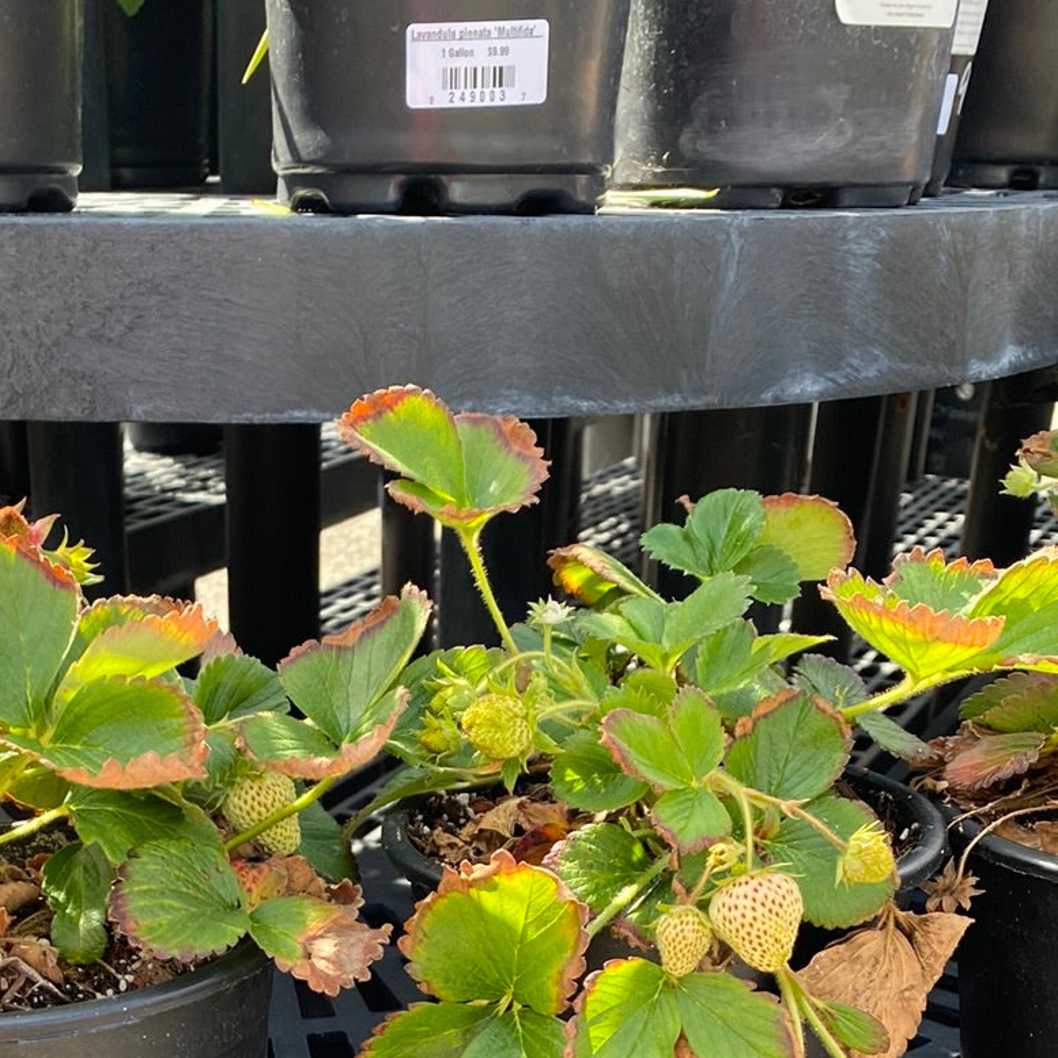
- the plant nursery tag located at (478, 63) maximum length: 0.05 meters
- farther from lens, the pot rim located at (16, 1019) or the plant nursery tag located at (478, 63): The plant nursery tag
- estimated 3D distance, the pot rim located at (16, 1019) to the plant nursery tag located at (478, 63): 0.40 meters
